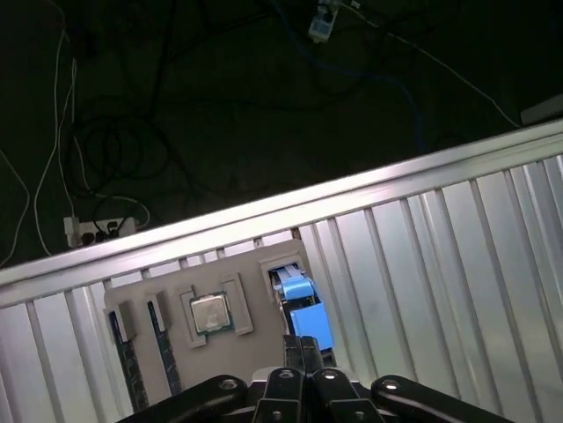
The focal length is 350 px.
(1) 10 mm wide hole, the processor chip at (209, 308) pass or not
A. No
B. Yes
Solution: A
